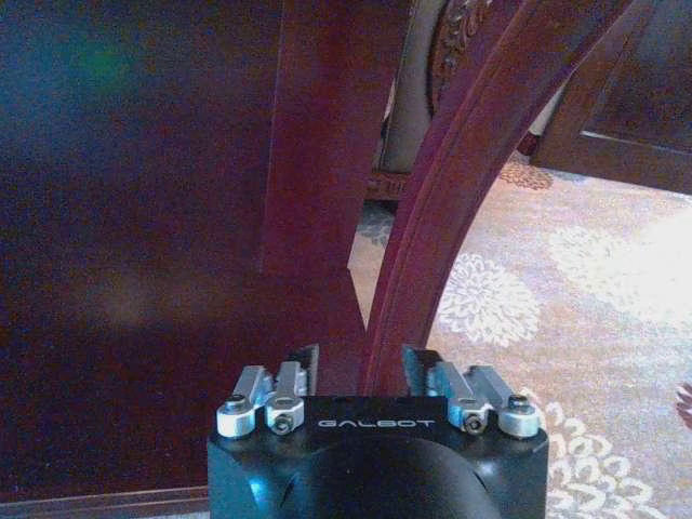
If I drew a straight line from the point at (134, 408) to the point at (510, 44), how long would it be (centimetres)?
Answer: 64.2 centimetres
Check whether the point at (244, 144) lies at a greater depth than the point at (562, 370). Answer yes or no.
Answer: no
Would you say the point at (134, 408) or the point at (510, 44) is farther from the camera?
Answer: the point at (134, 408)
